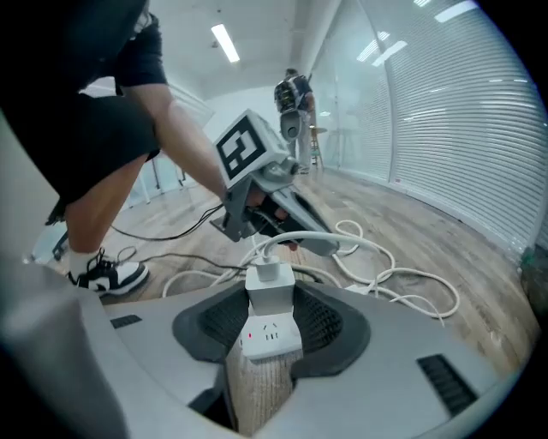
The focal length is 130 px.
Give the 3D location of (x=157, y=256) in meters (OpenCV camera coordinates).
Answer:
(-0.392, 0.136, 0.342)

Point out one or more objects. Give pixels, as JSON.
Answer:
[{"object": "white cable", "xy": [266, 253]}, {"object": "charger", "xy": [270, 287]}, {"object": "power strip", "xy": [271, 336]}]

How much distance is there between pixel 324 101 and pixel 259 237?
9.256 ft

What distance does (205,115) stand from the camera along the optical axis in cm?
289.7

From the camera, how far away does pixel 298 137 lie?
1705 mm

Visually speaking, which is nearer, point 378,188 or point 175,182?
point 378,188

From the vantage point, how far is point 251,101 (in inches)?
122.38

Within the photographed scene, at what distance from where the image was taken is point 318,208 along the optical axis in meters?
0.600

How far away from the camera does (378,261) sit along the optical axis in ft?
0.831

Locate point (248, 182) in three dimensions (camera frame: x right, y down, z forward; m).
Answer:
(-0.024, -0.033, 0.120)

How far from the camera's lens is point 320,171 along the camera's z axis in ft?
6.656

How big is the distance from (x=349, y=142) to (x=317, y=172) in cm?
62.9

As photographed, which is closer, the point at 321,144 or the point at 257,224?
the point at 257,224

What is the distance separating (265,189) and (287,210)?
0.097 feet

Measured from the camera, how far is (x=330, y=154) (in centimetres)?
213.6

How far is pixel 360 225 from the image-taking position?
1.364 ft

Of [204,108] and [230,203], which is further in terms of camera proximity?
[204,108]

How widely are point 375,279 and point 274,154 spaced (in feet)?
0.944
